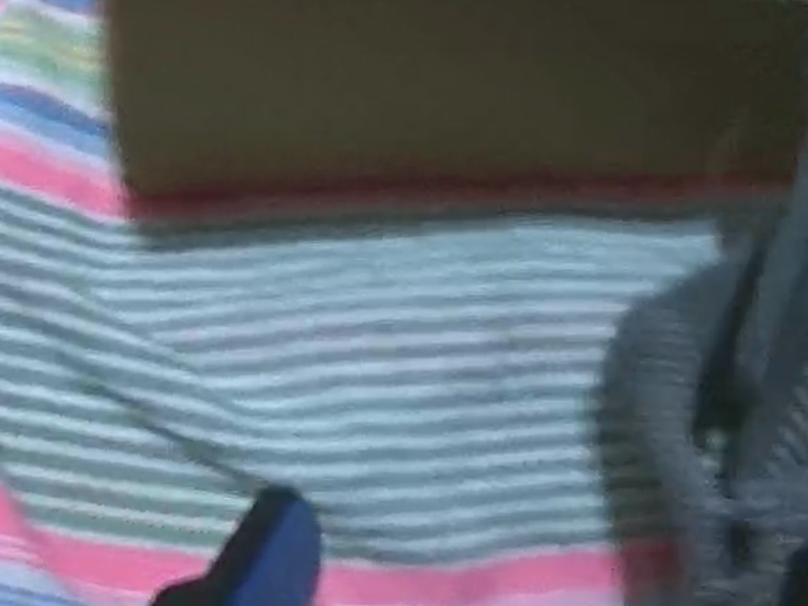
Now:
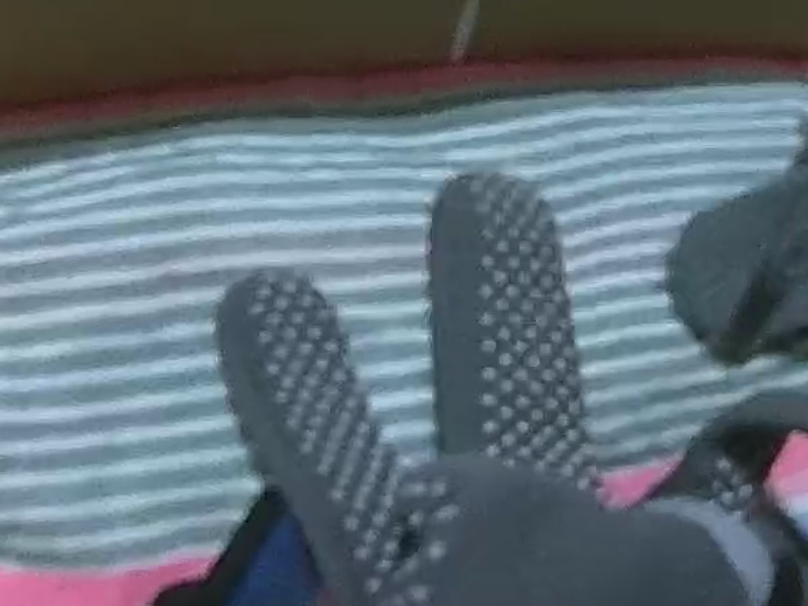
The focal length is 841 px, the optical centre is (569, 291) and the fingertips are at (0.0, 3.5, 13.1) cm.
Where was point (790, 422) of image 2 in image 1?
out of view
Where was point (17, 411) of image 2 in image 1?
[387, 438]
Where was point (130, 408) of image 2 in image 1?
[477, 440]
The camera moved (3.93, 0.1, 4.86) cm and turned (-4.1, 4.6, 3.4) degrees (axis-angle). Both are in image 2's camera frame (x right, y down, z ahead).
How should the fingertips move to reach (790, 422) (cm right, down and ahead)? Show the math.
Match in image 1: out of view, so can't triangulate
Depth by eye ≈ 13.3 cm
Right of the camera = (x - centre x) * depth / focal length = (790 - 569) * 13.3 / 841 = 3.5 cm
Down from the camera = (y - centre y) * depth / focal length = (422 - 291) * 13.3 / 841 = 2.1 cm
From the fingertips = (right, down, depth) - fingertips = (3.5, 2.1, 13.3) - (0.0, 3.5, 13.1) = (3.5, -1.4, 0.2) cm
Would the fingertips close on that exact spot? maybe
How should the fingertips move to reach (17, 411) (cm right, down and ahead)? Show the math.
Match in image 1: (387, 438)
Lens distortion: too large to triangulate
Depth by eye ≈ 11.1 cm
Right of the camera ≈ -8.7 cm
Down from the camera ≈ 1.9 cm
From the fingertips = (right, down, depth) - fingertips = (-8.7, 1.9, 11.1) - (0.0, 3.5, 13.1) = (-8.7, -1.6, -2.0) cm
Would the fingertips close on that exact spot? no
